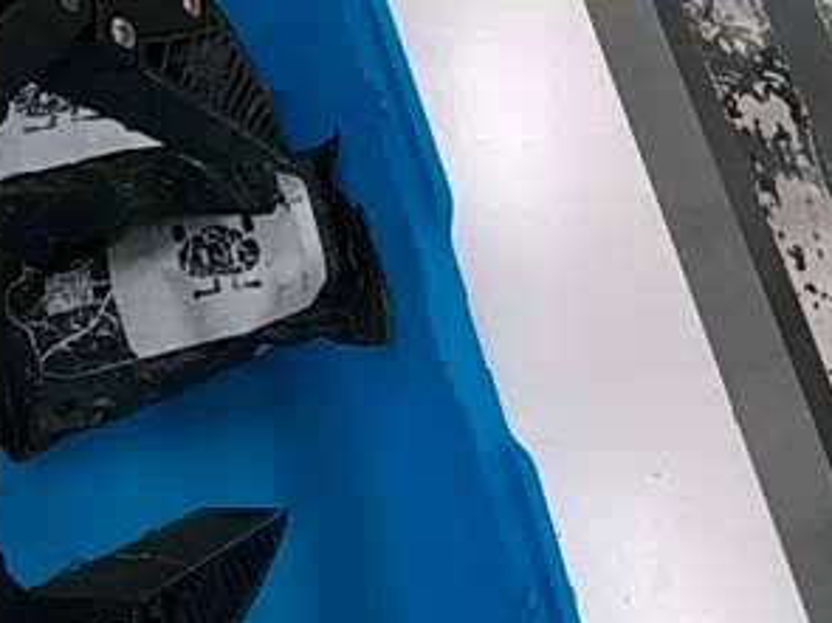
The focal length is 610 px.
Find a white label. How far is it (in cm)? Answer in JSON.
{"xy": [218, 274], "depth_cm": 19.8}
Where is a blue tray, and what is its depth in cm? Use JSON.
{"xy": [359, 438], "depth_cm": 23.7}
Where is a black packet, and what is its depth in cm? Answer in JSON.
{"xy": [80, 379], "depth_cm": 18.4}
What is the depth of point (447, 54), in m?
0.32
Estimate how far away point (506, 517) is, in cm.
19.1
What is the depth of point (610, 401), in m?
0.31
